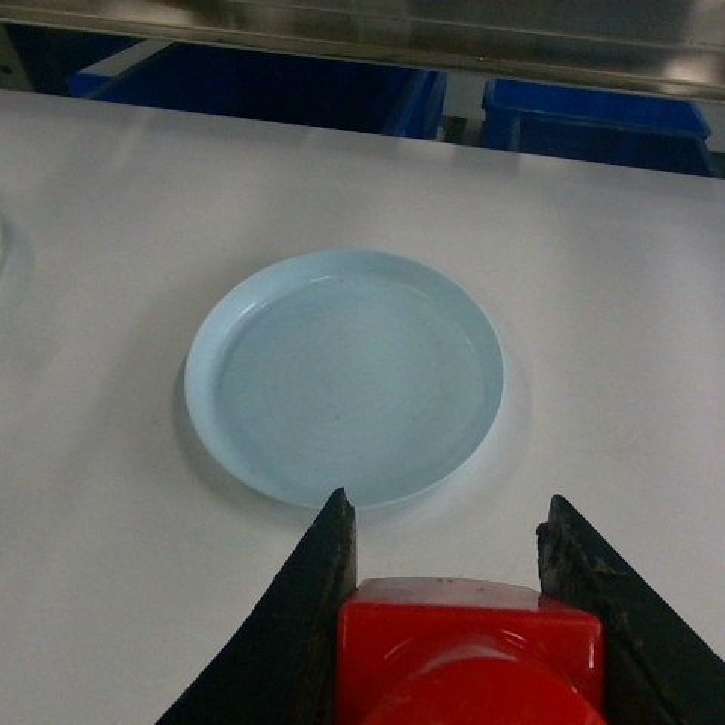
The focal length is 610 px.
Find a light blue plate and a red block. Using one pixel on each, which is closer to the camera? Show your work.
Light blue plate: pixel (345, 369), depth ≈ 36.9 cm
Red block: pixel (432, 650), depth ≈ 7.3 cm
Compare the depths: 7.3 < 36.9
Answer: red block
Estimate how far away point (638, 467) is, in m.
0.339
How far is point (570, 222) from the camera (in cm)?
46.0
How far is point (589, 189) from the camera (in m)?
0.485
